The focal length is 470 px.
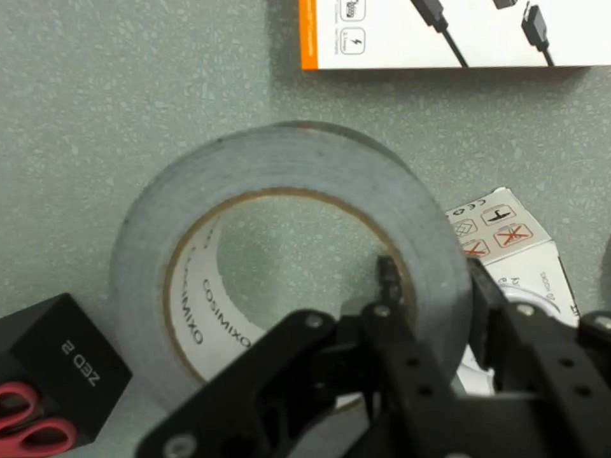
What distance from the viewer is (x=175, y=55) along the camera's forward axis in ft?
1.058

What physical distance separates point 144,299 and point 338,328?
65 mm

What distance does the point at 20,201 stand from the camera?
382 millimetres

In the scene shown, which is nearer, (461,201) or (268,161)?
(268,161)

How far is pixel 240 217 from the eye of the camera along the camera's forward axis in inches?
14.46

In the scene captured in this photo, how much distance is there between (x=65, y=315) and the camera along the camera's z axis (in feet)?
1.307

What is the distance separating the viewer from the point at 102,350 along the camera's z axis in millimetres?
424

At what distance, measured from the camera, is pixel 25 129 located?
0.356 meters

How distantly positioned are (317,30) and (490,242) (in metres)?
0.164

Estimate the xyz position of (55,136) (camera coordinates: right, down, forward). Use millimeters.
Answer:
(-181, -68, 356)

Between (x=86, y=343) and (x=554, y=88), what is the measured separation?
1.363 feet

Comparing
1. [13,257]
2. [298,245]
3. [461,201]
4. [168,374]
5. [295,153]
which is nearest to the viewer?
[295,153]

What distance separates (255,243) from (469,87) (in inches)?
7.77

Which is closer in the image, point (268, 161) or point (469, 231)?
point (268, 161)

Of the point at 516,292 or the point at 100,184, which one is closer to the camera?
the point at 516,292

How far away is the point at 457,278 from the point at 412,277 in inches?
0.59

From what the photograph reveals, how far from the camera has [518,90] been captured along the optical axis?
1.014 feet

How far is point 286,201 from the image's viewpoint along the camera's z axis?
35.8 centimetres

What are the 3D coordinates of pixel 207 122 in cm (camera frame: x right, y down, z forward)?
(-7.0, -7.6, 33.9)

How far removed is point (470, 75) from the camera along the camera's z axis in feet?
1.011

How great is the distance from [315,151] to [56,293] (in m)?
0.361

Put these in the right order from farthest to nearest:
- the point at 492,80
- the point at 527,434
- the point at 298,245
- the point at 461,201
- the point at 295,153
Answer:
the point at 298,245
the point at 461,201
the point at 492,80
the point at 295,153
the point at 527,434

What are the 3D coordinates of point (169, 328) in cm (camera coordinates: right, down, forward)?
(-4.4, 3.2, 15.5)
